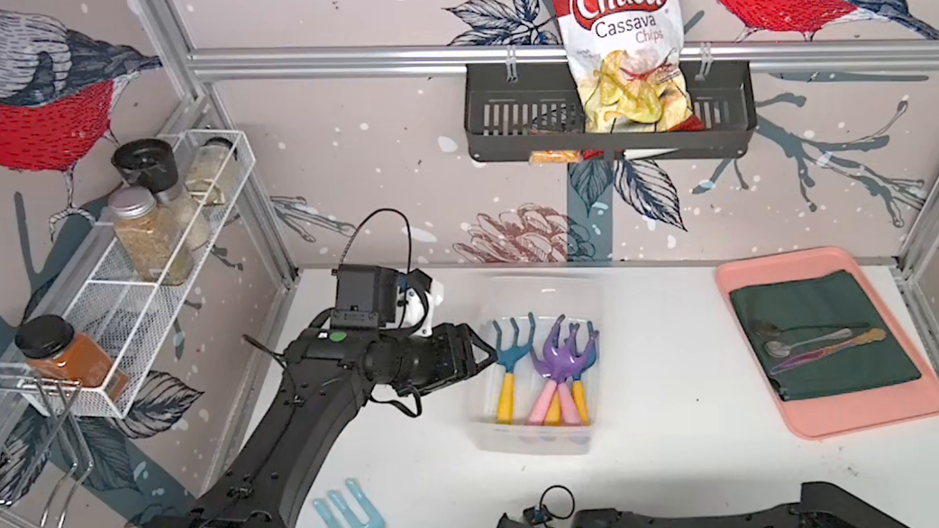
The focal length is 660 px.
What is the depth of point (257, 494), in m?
0.470
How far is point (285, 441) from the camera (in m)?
0.511
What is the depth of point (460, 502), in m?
0.934
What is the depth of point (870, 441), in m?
1.018
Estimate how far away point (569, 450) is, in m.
0.974
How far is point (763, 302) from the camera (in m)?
1.165
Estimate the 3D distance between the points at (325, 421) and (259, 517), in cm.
11.2
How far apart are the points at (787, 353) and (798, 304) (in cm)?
12.0
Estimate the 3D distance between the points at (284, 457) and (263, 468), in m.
0.017
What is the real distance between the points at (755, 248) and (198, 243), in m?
0.939
